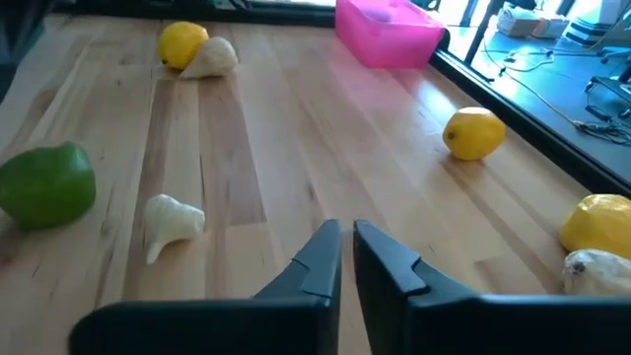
- From the camera's view, the space between the green lime and the yellow lemon-like fruit at x=474, y=133 lies on which side of the green lime, left or right?
- Right.
- Rotate the picture 90 degrees anticlockwise: which edge, bottom or top, is the lemon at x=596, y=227 now closer to?
- Top.
- If the robot clears objects from left to right in the image, which does it pick first, the lemon or the garlic bulb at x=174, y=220?
- The garlic bulb.
- Switching sharp focus from the green lime to the yellow lemon-like fruit at x=474, y=133, should the focus distance move farther or nearer?
- Farther.
- If you cut the photo vertically between the garlic bulb and the yellow lemon-like fruit at x=474, y=133, would the yellow lemon-like fruit at x=474, y=133 be on the right-hand piece?
- Yes.
- To bring the camera into contact with one of the yellow lemon-like fruit at x=474, y=133 or the garlic bulb, which needs less travel?
- The garlic bulb.
